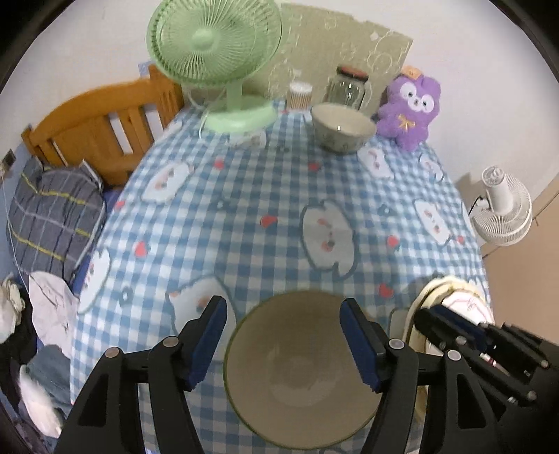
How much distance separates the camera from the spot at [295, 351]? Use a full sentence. The distance from the camera to the spot at [295, 351] comes out to 16.3 cm.
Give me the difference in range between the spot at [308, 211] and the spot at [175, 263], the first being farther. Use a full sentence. The spot at [308, 211] is more remote from the camera than the spot at [175, 263] by 5.7 cm.
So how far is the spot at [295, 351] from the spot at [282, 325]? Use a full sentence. The direct distance between the spot at [295, 351] and the spot at [282, 325] works out to 2.7 cm.
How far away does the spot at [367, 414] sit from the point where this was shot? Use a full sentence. The spot at [367, 414] sits 11.8 cm from the camera.
